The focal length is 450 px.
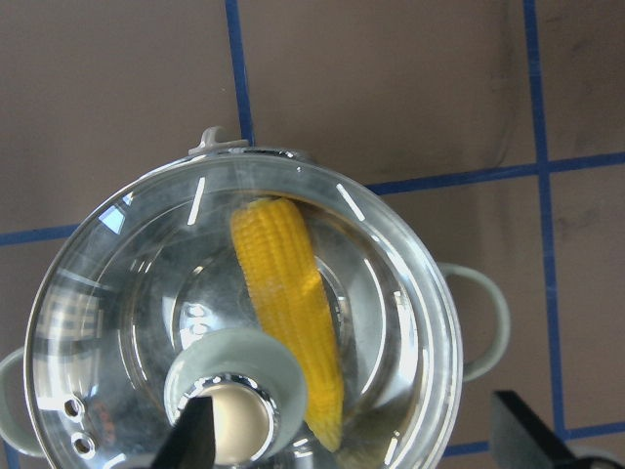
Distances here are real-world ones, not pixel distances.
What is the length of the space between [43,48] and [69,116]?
0.057 meters

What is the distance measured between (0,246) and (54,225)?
1.92 inches

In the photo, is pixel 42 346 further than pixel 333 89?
No

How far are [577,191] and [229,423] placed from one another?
0.339 meters

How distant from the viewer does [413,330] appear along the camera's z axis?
27.5 cm

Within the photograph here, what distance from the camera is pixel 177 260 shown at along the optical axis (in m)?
0.302

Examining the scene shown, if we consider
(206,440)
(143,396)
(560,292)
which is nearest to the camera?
(206,440)

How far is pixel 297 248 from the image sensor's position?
0.285 metres

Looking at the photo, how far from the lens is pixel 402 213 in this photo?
378 millimetres

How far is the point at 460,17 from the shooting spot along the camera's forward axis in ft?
1.198

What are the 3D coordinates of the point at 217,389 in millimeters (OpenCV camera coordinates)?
(-43, 67, 191)

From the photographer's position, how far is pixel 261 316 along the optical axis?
29.6 centimetres

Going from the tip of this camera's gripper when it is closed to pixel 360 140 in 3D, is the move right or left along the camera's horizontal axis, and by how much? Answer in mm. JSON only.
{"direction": "right", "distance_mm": 24}

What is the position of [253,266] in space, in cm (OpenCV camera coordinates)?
(-4.1, 2.2, 28.5)

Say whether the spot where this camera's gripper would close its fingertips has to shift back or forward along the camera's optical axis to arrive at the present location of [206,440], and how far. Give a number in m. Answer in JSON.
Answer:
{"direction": "back", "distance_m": 0.025}

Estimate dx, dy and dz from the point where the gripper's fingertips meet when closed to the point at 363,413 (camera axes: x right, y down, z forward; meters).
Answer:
(0.020, 0.065, 0.151)

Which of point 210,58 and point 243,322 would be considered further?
point 210,58

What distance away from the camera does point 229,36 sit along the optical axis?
36.1 centimetres

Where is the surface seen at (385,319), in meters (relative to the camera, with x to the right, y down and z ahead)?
(0.047, 0.062, 0.314)

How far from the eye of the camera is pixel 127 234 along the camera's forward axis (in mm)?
252

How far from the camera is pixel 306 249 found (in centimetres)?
29.2

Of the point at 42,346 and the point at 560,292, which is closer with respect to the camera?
the point at 42,346

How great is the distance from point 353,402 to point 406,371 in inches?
2.20

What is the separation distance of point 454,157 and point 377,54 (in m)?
0.106

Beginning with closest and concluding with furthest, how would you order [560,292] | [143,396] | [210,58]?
[143,396] → [210,58] → [560,292]

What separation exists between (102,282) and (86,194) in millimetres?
142

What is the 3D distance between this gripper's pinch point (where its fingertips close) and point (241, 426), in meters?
0.058
